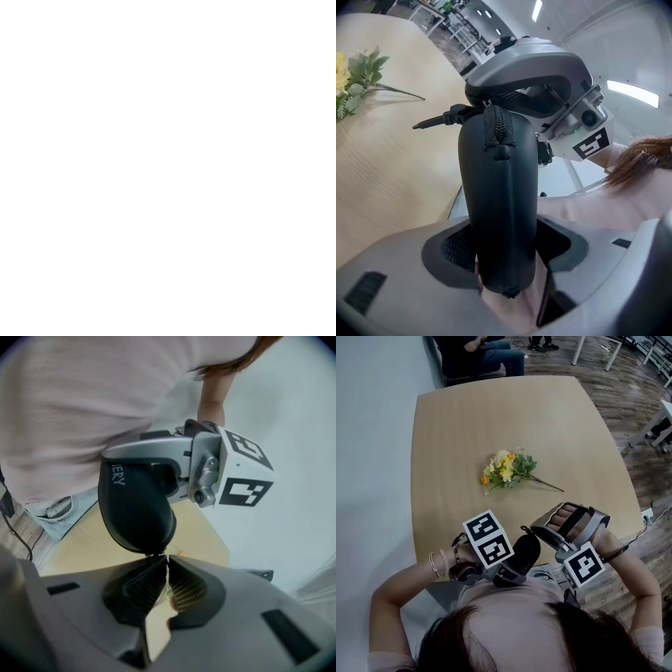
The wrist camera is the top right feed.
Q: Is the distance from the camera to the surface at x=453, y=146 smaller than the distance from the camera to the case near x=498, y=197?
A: nope
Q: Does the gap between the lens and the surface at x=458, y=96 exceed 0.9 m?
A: nope
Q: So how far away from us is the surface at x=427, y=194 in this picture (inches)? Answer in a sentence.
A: In camera coordinates, the surface at x=427, y=194 has a depth of 7 in.
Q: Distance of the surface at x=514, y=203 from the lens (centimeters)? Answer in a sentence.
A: Along the camera's viewing axis, the surface at x=514, y=203 is 6 cm out.
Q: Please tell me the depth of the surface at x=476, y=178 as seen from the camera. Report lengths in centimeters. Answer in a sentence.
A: The depth of the surface at x=476, y=178 is 7 cm.
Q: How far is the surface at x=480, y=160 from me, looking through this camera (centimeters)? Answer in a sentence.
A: The distance between the lens and the surface at x=480, y=160 is 6 cm.
